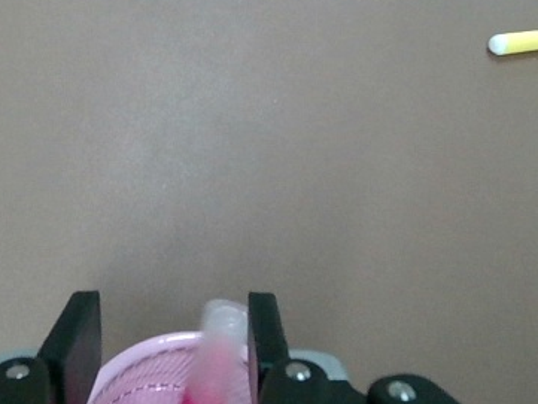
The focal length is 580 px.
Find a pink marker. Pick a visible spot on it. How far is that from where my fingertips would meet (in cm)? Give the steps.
Where the fingertips would meet: at (172, 345), depth ≈ 16.4 cm
Pink marker: at (222, 345), depth ≈ 19.6 cm
Ahead = object depth - fingertip depth = 19.6 - 16.4 = 3.2 cm
Right of the fingertips ≈ 1.5 cm
Down from the fingertips ≈ 1.2 cm
Total distance = √(ahead² + right² + down²) = √(3.2² + 1.5² + 1.2²) = 3.7 cm
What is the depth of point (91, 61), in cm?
37.0
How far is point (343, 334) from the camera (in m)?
0.308
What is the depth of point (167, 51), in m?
0.386
